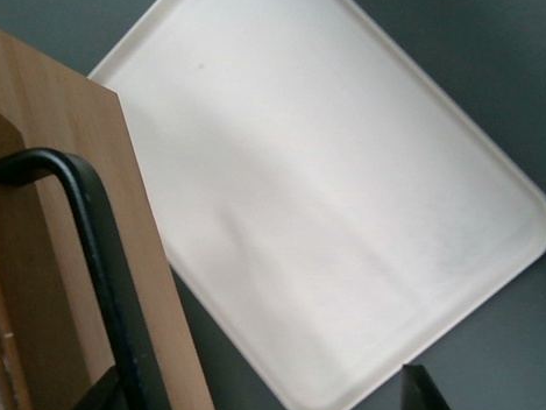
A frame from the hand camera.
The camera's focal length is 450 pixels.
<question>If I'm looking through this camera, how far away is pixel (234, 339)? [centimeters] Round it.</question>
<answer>40 centimeters</answer>
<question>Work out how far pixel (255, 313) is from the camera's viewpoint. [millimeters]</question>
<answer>392 millimeters</answer>
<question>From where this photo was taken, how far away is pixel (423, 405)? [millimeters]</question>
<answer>108 millimeters</answer>
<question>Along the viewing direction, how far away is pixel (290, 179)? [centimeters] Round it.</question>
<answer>39 centimeters</answer>
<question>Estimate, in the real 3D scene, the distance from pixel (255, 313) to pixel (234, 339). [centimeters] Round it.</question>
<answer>3 centimeters</answer>
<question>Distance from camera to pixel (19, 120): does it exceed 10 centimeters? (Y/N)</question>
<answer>Y</answer>
